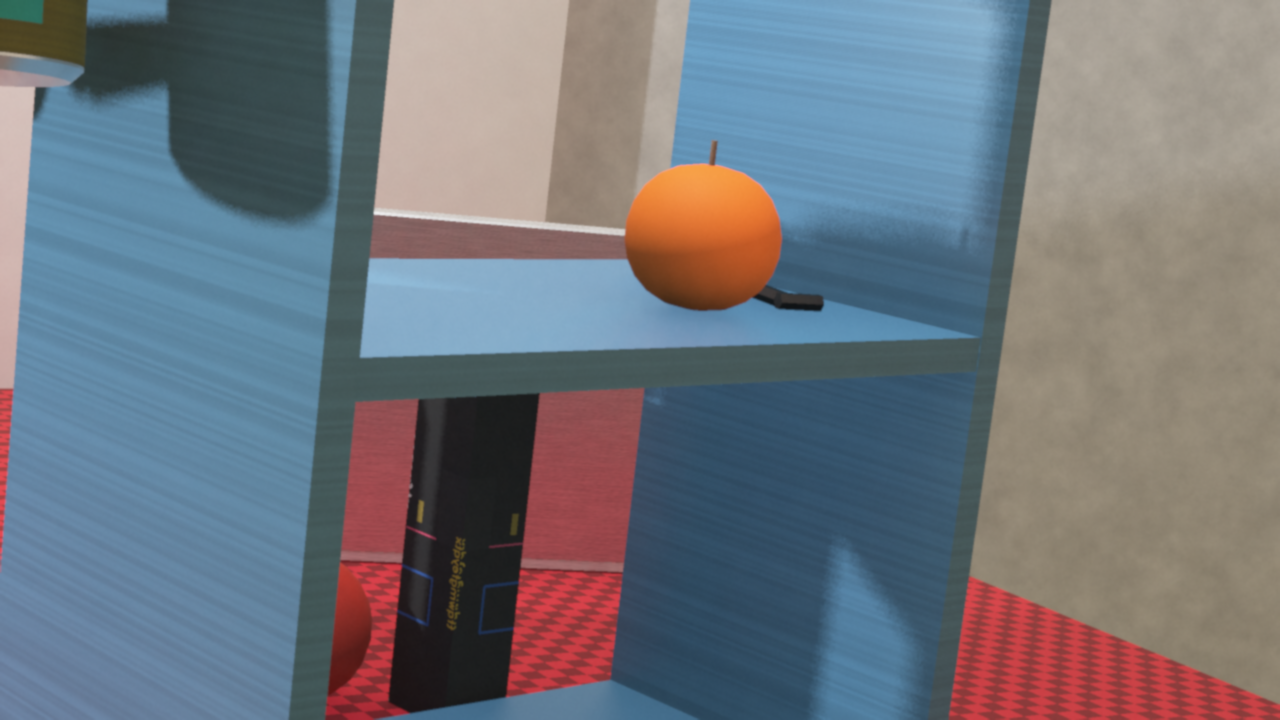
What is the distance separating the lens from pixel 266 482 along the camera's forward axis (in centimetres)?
73.2

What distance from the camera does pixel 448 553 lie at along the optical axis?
1.040m

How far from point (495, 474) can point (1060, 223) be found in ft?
8.467

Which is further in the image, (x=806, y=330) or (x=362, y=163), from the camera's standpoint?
(x=806, y=330)

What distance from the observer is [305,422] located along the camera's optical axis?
71.5cm

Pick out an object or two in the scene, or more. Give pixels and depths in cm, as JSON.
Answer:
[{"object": "hex key", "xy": [790, 300], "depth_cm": 94.7}]

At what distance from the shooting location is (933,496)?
954 millimetres

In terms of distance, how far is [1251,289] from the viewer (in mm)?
3472

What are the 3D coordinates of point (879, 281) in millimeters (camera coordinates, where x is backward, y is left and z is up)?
(-973, -103, 34)

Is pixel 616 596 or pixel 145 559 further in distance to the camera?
pixel 616 596

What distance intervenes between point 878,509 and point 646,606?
0.158 metres

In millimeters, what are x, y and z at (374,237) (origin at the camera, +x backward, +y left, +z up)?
(-1229, 145, 67)

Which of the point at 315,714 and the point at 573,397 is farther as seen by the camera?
the point at 573,397

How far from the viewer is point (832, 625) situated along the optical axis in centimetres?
99.8

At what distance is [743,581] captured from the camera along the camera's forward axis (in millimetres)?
1038

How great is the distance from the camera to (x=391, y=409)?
1.279 m

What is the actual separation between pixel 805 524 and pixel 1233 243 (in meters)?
2.609

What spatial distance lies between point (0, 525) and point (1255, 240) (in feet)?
8.319
